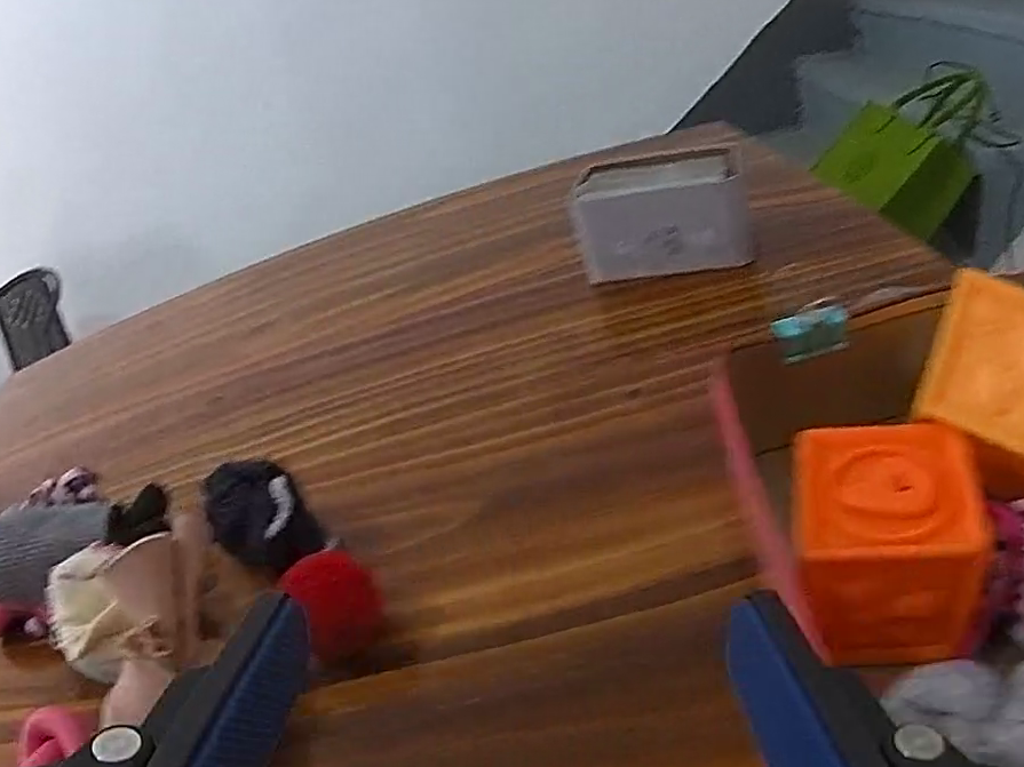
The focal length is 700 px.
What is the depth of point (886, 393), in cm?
25.8
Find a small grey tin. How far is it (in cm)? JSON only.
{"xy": [663, 215], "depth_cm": 40.9}
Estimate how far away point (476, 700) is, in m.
0.225
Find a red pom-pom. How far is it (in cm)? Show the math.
Location: (331, 598)
Edges: (311, 554), (364, 656)
Size in pixels = √((364 - 311)² + (656 - 554)²) = 115 px
Actual size ≈ 4.3 cm
Distance from the camera = focal length × actual size / size in pixels = 700 × 4.3 / 115 = 26.2 cm
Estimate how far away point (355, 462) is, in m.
0.364
